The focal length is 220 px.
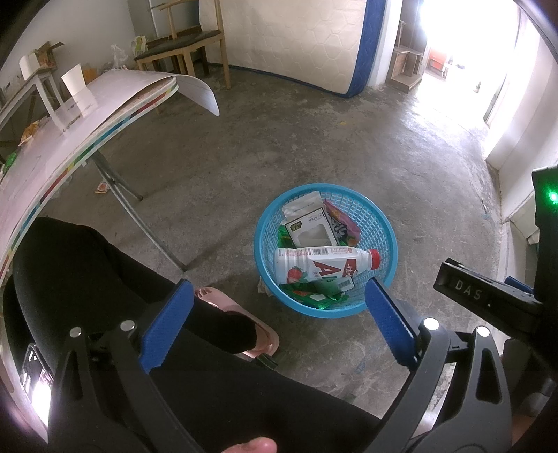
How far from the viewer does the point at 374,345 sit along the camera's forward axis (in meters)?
0.471

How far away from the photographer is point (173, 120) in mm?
1009

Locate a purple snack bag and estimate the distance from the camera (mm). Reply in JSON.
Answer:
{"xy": [340, 227], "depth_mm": 450}

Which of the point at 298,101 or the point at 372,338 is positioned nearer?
the point at 372,338

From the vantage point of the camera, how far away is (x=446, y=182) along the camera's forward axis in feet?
2.411

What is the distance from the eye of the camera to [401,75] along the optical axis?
1.261 metres

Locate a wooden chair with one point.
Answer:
[185,45]

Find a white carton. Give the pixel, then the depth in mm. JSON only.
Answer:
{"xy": [310, 230], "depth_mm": 419}

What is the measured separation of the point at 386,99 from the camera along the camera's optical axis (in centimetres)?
108.3

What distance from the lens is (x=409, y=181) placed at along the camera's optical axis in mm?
738

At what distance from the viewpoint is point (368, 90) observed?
113.4 centimetres

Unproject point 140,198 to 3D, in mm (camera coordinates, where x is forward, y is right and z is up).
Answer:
(730, -569, 108)

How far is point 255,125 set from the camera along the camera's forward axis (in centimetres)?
92.4

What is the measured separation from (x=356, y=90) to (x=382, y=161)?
1.991 ft

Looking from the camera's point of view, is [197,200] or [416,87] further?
[416,87]

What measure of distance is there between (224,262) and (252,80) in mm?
1258

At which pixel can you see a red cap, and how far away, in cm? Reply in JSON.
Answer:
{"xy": [375, 259], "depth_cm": 38.1}

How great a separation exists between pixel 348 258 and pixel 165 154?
91.2cm

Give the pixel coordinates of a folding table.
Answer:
(70, 139)

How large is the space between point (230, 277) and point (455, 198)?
950 millimetres

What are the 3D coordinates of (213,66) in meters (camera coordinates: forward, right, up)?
(1.468, -0.596, 1.430)

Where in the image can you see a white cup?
(77, 87)

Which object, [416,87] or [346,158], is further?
[416,87]
